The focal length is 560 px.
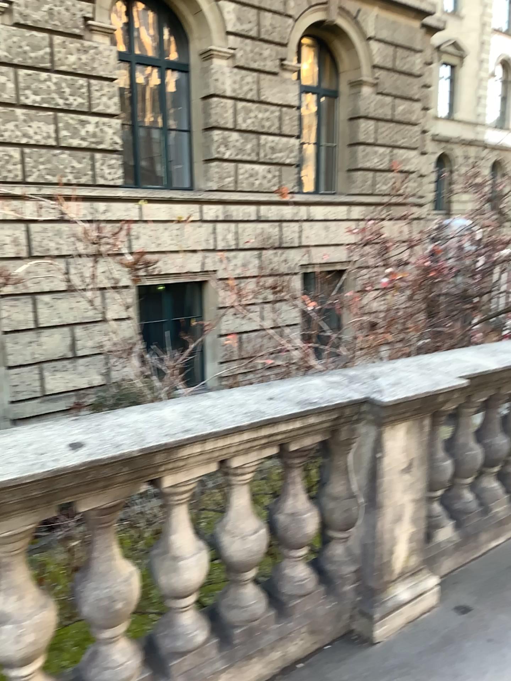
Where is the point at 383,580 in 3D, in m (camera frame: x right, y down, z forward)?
(0.53, 1.01, 2.31)

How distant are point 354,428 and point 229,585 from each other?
0.74 m

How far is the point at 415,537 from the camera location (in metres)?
2.44

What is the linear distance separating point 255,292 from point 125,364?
1033mm

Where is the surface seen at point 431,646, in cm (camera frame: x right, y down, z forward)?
(71, 126, 226)

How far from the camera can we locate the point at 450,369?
2.37 m

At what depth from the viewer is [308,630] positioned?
2.17m

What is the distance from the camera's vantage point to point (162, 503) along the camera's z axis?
1.84 m

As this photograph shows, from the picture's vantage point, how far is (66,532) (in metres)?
2.19

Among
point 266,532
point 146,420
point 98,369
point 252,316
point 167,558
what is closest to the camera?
point 146,420

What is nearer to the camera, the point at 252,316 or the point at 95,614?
the point at 95,614

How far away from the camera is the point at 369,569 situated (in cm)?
229

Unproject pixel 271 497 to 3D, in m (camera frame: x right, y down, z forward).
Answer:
(0.07, 0.64, 2.18)

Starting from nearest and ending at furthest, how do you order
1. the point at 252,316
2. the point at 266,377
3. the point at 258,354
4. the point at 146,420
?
1. the point at 146,420
2. the point at 266,377
3. the point at 258,354
4. the point at 252,316

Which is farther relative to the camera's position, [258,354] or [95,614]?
[258,354]

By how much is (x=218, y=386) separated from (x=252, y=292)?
1.00 m

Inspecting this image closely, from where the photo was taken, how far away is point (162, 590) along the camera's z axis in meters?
1.83

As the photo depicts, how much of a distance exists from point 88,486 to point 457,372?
1.56m

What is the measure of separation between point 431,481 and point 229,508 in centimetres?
125

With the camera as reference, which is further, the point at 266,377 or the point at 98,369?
the point at 98,369

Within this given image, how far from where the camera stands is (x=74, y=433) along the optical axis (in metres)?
1.52

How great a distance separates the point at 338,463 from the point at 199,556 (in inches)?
27.6

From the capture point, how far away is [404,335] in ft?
9.36
